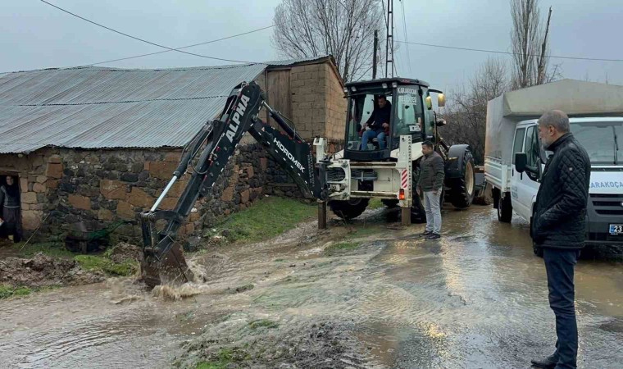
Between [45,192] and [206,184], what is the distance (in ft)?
25.4

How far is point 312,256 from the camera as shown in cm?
884

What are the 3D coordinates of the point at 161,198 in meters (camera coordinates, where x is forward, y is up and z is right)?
(6.42, -0.18, -1.97)

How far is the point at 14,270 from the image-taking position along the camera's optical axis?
795cm

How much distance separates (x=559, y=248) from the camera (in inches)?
146

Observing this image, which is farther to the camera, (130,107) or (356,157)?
(130,107)

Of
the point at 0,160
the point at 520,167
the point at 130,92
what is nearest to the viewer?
the point at 520,167

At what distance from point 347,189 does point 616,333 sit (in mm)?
6374

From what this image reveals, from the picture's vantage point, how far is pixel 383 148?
1052cm

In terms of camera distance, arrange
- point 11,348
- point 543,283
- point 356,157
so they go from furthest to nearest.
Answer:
point 356,157, point 543,283, point 11,348

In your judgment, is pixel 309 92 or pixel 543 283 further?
pixel 309 92

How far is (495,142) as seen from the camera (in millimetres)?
11367

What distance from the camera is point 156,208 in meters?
6.58

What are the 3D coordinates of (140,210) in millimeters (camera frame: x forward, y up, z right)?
(11523, -608, -4028)

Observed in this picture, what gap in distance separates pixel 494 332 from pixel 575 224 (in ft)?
4.89

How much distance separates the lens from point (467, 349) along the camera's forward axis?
14.1ft

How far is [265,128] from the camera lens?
27.2 feet

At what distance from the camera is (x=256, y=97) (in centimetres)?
798

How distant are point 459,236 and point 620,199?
10.5 ft

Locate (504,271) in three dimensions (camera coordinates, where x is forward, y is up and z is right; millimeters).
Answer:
(6781, -1211, 2677)

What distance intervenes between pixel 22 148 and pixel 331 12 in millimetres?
24277

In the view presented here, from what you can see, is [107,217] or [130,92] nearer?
[107,217]

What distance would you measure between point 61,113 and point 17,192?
290 cm
